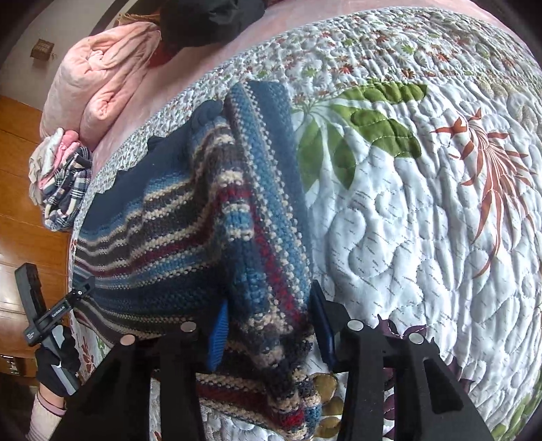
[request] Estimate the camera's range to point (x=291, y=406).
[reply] 3 inches
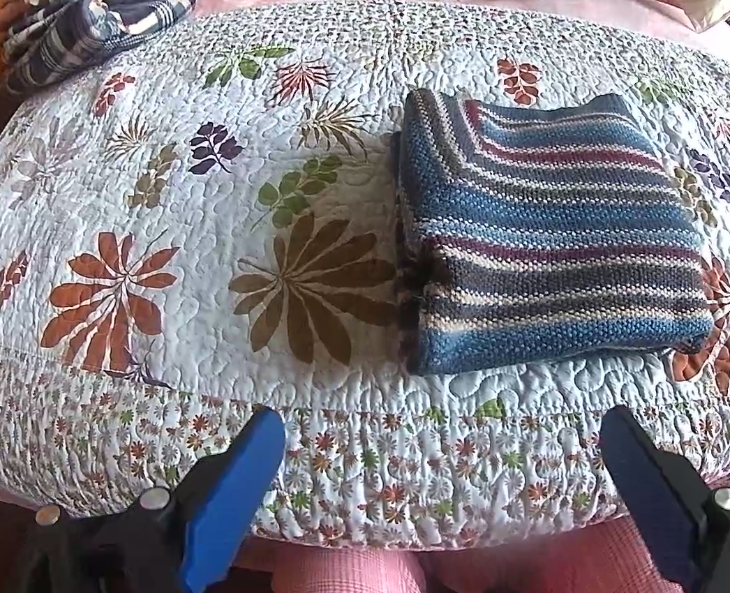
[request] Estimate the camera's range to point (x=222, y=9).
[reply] 25 inches
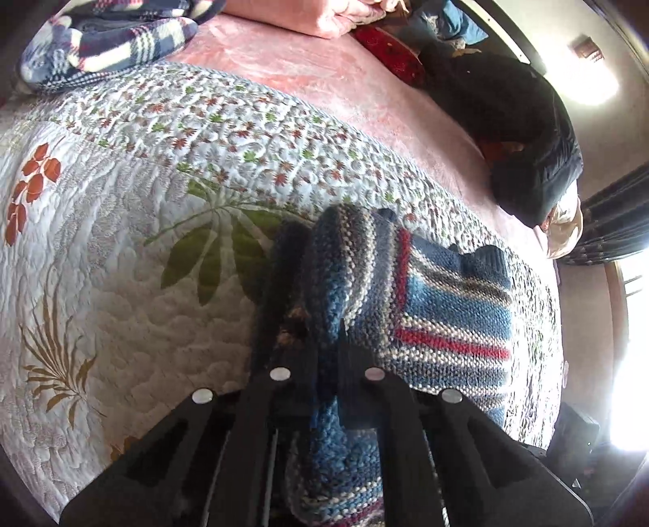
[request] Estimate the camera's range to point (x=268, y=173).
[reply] 8 inches
